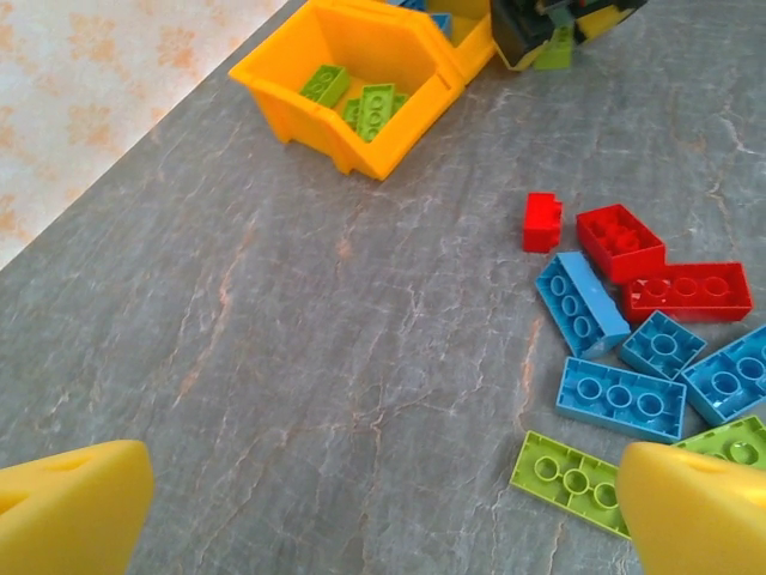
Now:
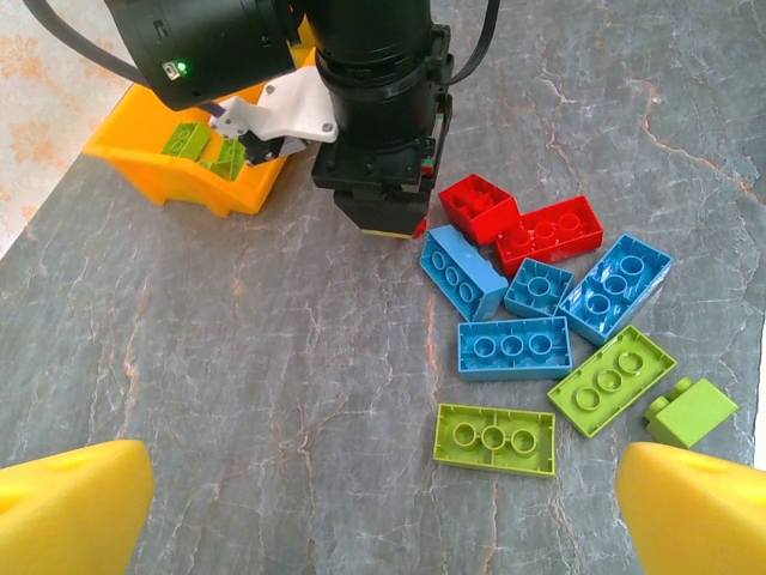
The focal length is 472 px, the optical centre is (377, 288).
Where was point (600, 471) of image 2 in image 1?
hidden
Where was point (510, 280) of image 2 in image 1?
[633, 329]
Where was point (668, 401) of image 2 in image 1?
out of view
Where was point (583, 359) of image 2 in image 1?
[691, 434]
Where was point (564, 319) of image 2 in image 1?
[683, 387]
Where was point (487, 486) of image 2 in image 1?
[553, 523]
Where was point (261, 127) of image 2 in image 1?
moved
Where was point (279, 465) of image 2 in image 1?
[349, 434]
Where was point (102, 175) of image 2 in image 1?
[232, 97]
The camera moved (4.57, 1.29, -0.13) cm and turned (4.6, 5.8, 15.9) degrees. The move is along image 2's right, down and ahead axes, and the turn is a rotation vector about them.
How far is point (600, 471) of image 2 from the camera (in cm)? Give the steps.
Same point in image 1: hidden, so can't triangulate
Estimated depth ≈ 25.2 cm
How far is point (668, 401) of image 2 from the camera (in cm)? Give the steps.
Same point in image 1: out of view, so can't triangulate
Estimated depth ≈ 23.4 cm
